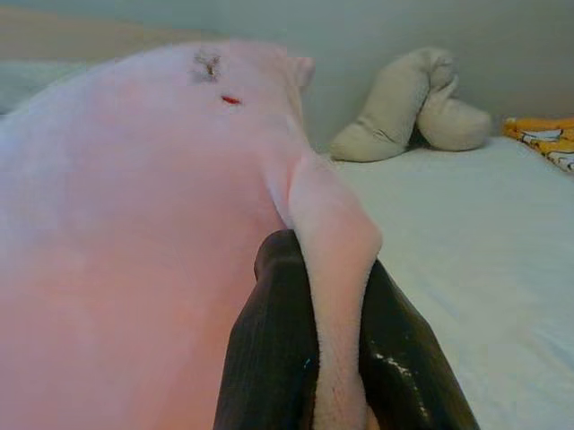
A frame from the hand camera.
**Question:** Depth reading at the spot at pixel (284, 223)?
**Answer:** 9.7 cm

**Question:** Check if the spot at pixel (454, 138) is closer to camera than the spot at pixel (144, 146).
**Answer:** no

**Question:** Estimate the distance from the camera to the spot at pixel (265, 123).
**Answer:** 12.7 cm

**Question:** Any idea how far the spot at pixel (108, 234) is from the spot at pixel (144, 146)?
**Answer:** 3.6 cm

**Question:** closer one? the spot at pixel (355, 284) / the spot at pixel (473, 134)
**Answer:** the spot at pixel (355, 284)

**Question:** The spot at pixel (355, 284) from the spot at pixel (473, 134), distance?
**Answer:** 108.4 cm

